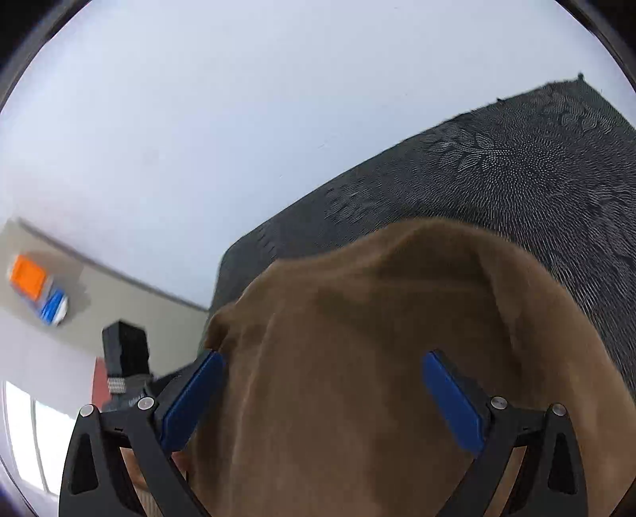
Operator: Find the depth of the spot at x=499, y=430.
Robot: 1.9 inches.
